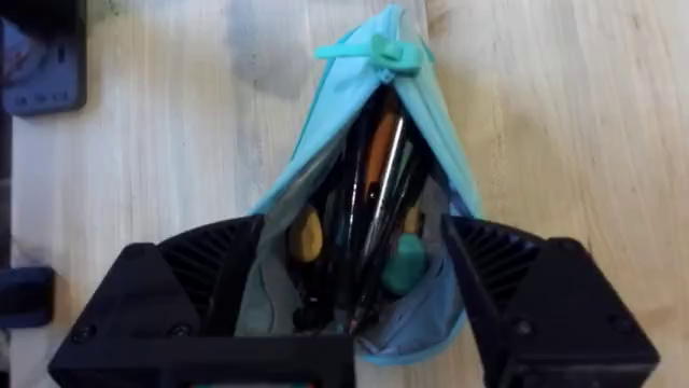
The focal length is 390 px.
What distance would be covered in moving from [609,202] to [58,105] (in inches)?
16.93

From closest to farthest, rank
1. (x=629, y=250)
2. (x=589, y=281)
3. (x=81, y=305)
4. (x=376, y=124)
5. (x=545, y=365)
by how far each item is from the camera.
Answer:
(x=545, y=365) → (x=589, y=281) → (x=376, y=124) → (x=629, y=250) → (x=81, y=305)

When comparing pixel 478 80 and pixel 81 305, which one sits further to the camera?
pixel 81 305

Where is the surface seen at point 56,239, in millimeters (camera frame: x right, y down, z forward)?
(-241, 43, 324)

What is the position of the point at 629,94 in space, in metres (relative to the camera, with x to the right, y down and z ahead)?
(0.197, -0.066, 0.276)

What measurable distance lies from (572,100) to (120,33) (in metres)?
0.365

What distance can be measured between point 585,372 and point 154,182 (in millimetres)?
311

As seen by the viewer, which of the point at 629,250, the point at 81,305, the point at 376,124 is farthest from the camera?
the point at 81,305

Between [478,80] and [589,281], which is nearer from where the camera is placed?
[589,281]

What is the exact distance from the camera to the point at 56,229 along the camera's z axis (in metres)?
0.325

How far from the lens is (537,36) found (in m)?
0.289

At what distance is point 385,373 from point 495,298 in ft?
0.600

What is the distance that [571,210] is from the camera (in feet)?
0.895

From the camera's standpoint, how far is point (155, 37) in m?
0.331

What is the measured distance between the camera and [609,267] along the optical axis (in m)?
0.266

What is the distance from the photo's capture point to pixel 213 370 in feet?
0.313

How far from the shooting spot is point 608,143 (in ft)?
0.900

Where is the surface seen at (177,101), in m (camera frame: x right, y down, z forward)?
(-0.141, -0.071, 0.322)

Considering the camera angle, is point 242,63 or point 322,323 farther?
point 242,63

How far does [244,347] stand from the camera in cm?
9.9

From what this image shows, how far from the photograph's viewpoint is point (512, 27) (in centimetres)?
29.2

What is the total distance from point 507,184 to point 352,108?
0.130 metres

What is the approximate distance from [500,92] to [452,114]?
0.124ft
